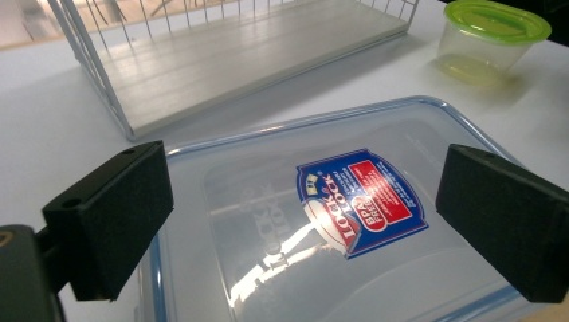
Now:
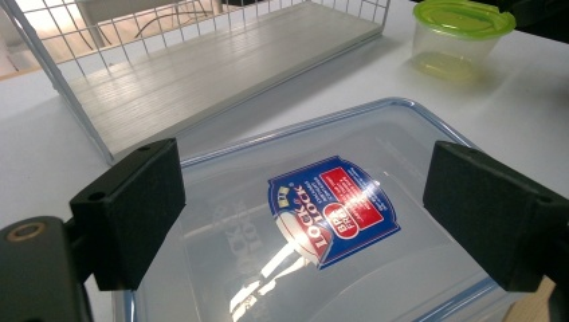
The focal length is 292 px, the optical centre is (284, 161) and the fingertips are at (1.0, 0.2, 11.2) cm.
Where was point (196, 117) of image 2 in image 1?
[218, 99]
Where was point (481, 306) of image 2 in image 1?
[500, 314]
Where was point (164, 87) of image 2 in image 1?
[186, 67]
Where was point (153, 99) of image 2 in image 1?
[175, 78]
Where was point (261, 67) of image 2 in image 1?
[283, 55]
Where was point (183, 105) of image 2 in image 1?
[204, 86]
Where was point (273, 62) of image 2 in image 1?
[296, 51]
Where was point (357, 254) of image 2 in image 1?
[384, 247]
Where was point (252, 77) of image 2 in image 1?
[275, 64]
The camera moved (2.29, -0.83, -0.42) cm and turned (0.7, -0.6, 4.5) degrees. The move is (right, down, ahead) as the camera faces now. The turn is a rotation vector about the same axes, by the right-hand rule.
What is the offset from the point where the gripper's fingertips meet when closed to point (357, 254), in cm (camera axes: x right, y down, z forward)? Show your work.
Same point in image 1: (384, 247)
Lens distortion: small
Without the rotation = (384, 247) rotated by (-0.7, 0.6, -4.5) degrees = (394, 243)
Disparity in x = 394 − 357 = 37 px
Pixels from centre = 394 − 284 = 110 px
Depth = (focal length × move right − pixels from centre × move ahead) / disparity = (292 × 2.29 − 110 × (-0.42)) / 37 = (668.68 − (-46.2)) / 37 = 714.88 / 37 = 19.3 cm
Right of the camera = (x − centre x) × depth / focal length = (357 − 284) × 19.3 / 292 = 4.8 cm
Down from the camera = (y − centre y) × depth / focal length = (254 − 161) × 19.3 / 292 = 6.1 cm
Offset = (right, down, depth) − fingertips = (4.8, 6.1, 19.3) − (1.0, 0.2, 11.2) = (3.8, 5.9, 8.1) cm
Is that point where the fingertips would close? no
